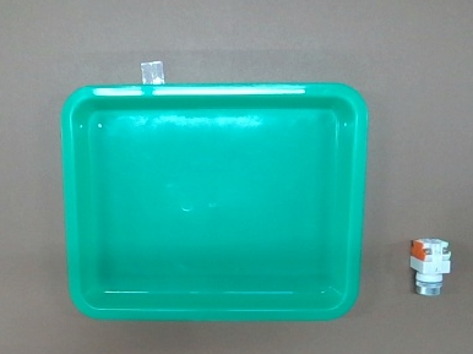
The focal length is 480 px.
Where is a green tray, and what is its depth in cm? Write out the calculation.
Position in the image: (217, 196)
Edge pixels: (65, 201), (363, 201)
Size in the image = 363 − 65 = 298 px
True size ≈ 32.6 cm
Distance from the camera = focal length × true size ÷ size in the image = 480 × 32.6 ÷ 298 = 52.5 cm
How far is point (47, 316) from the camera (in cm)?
58.4
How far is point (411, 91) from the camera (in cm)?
52.4
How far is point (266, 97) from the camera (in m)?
0.513
